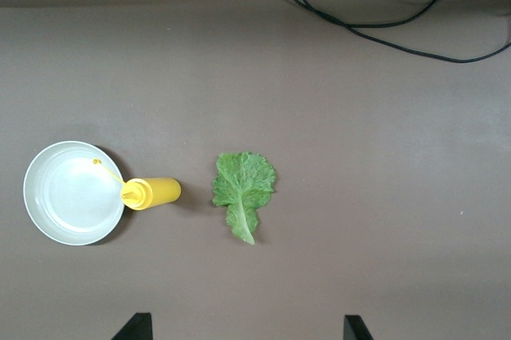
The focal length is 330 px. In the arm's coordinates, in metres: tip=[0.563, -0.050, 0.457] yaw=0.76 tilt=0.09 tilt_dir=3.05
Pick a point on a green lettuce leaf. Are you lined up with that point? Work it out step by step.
Green lettuce leaf: at (245, 179)
Going straight down, the gripper lands at: (279, 224)
Gap right in the image ≈ -0.061 m
Gap up in the image ≈ 0.084 m
Image right, in the arm's axes = (cos(yaw), sin(yaw)) = (cos(0.76), sin(0.76)) = (0.725, 0.689)
Image up, in the arm's axes = (-sin(yaw), cos(yaw)) = (-0.689, 0.725)
Move = gap right × image right + gap up × image up = -0.061 × (0.725, 0.689) + 0.084 × (-0.689, 0.725) = (-0.102, 0.019) m
Goal = tip + move = (0.563, -0.050) + (-0.102, 0.019) = (0.461, -0.031) m
Distance to move = √((-0.102)² + 0.019²) = 0.104 m
Lined up (within 0.02 m)? 0.104 ≥ 0.02, so no
